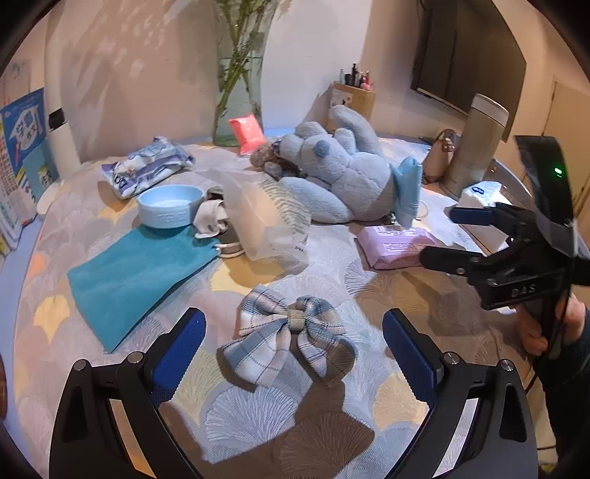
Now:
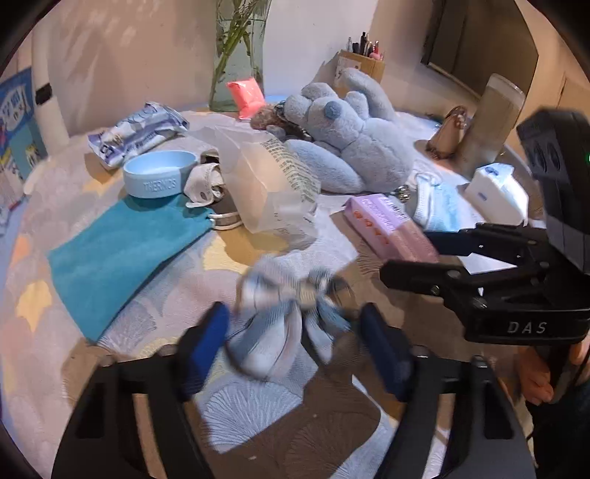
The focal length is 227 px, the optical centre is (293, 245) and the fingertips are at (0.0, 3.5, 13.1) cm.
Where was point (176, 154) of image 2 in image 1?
[185, 189]
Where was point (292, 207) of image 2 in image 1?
[285, 238]
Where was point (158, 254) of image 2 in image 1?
[171, 276]
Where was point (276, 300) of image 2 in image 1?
[269, 318]
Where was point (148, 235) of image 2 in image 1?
[162, 260]
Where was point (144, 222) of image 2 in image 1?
[158, 249]
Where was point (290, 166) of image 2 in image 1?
[283, 203]
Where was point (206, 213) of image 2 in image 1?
[212, 243]
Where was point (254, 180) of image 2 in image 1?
[253, 216]
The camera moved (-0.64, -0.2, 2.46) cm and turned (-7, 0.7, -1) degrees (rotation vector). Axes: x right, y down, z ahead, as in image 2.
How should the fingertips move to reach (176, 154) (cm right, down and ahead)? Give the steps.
Same point in image 1: (185, 189)
Lens distortion: too large to triangulate
Estimated depth: about 18.1 cm
Right of the camera: about -11.0 cm
Down from the camera: about -8.6 cm
Offset = (right, down, depth) - fingertips = (-11.0, -8.6, 18.1) - (0.0, 3.5, 13.1) = (-11.0, -12.1, 5.0) cm
Would closing now pinch that exact spot? no
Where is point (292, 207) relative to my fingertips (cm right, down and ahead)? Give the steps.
Same point in image 1: (285, 238)
Lens distortion: small
With the camera's turn undone = (285, 238) rotated by (7, -0.7, 1) degrees = (282, 210)
Disparity in x = 282 - 292 = -10 px
Pixels from centre = 282 - 293 = -11 px
Depth = (focal length * move right - pixels from centre * move ahead) / disparity = (227 * (-0.64) - (-11) * 2.46) / (-10) = (-145.28 - (-27.06)) / (-10) = -118.22 / (-10) = 11.8 cm
Right of the camera = (x - centre x) * depth / focal length = (292 - 293) * 11.8 / 227 = -0.1 cm
Down from the camera = (y - centre y) * depth / focal length = (207 - 245) * 11.8 / 227 = -2.0 cm
Offset = (right, down, depth) - fingertips = (-0.1, -2.0, 11.8) - (0.0, 3.5, 13.1) = (-0.1, -5.5, -1.3) cm
Would closing now pinch that exact spot? no
